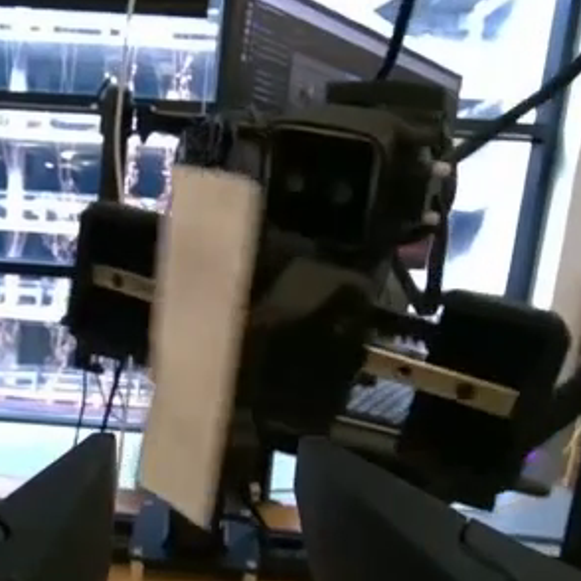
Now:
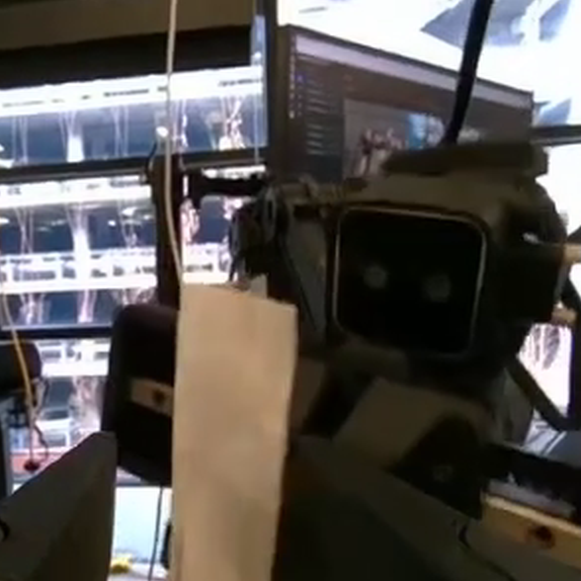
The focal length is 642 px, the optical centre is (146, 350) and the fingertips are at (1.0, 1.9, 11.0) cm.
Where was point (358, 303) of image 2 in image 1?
[281, 203]
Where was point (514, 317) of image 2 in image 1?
[396, 218]
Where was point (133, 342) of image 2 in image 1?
[97, 231]
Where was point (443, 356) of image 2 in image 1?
[344, 247]
